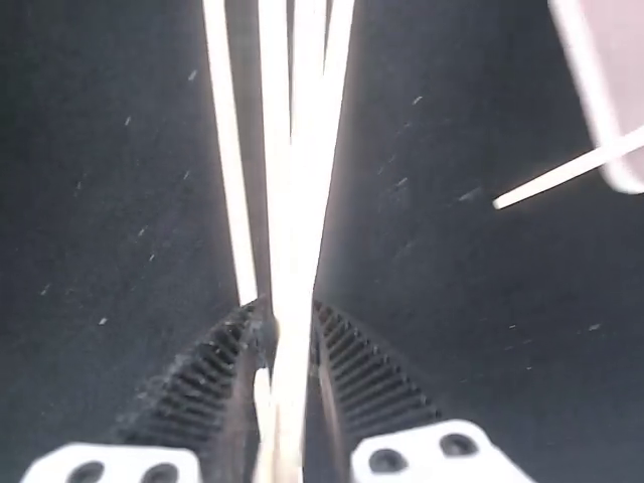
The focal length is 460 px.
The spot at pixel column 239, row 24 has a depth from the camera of 159 mm.
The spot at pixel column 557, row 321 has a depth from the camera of 209 mm.
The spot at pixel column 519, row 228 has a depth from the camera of 195 mm.
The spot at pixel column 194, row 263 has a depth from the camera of 171 mm.
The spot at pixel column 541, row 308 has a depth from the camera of 205 mm.
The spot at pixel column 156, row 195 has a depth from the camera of 164 mm.
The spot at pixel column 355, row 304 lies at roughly 188 mm from the camera.
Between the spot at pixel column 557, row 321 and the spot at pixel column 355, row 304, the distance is 97 mm.
